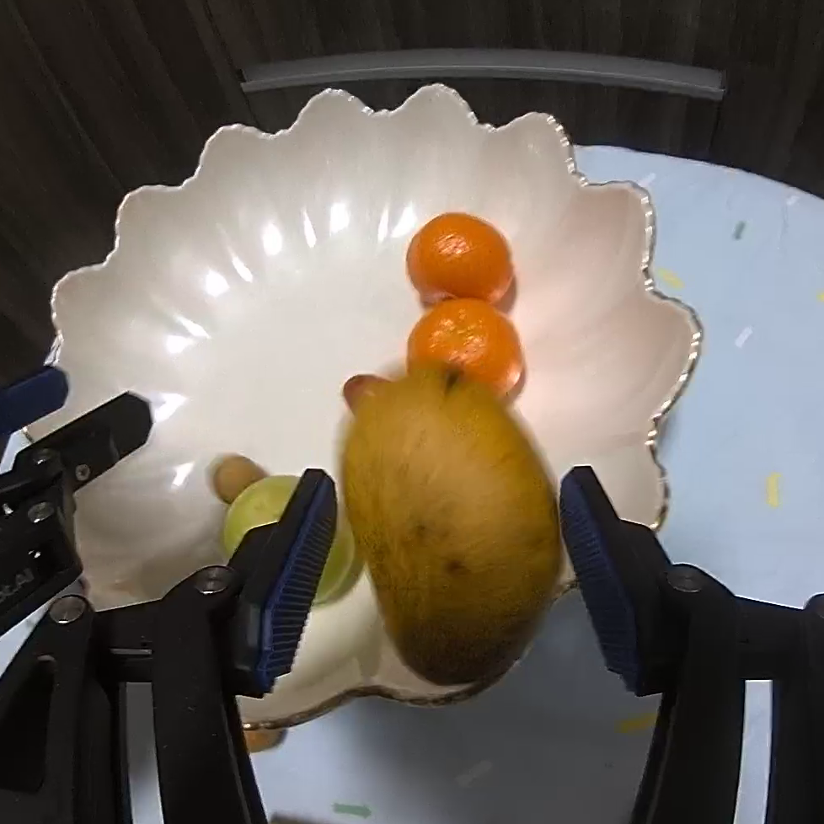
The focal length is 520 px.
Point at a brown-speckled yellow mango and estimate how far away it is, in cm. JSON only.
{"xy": [452, 521], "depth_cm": 9.1}
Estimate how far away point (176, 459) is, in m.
0.219
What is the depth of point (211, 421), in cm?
23.0
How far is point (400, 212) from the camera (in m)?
0.265
